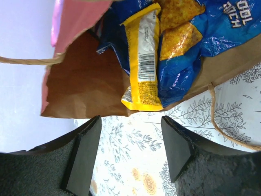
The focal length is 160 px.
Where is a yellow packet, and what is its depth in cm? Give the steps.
Position in the image: (142, 61)
Edge pixels: (140, 10), (142, 110)
Apparent size = √((142 − 140)² + (110 − 10)²) = 100 px
Actual size ≈ 12.1 cm
Distance = focal length × actual size ÷ apparent size = 160 × 12.1 ÷ 100 = 19.4 cm
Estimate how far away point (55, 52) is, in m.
0.12
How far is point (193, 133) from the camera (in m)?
0.10
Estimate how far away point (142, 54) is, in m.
0.18
